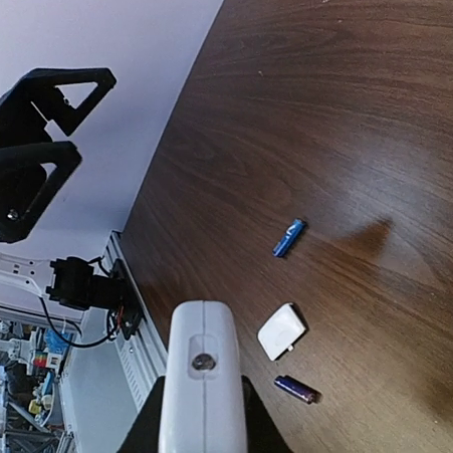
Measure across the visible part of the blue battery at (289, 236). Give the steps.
Physical size ≈ 4.2 cm
Edge pixels: (275, 256), (301, 221)
Size in the image = √((301 - 275)² + (256 - 221)²) = 44 px
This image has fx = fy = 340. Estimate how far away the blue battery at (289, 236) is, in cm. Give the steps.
Depth = focal length · physical size / size in the image = 340 · 4.2 / 44 = 32.5 cm
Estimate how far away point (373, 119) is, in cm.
27.0
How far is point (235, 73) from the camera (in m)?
0.510
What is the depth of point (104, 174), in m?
0.736
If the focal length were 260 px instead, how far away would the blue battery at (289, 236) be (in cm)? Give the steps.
Depth = focal length · physical size / size in the image = 260 · 4.2 / 44 = 24.8 cm
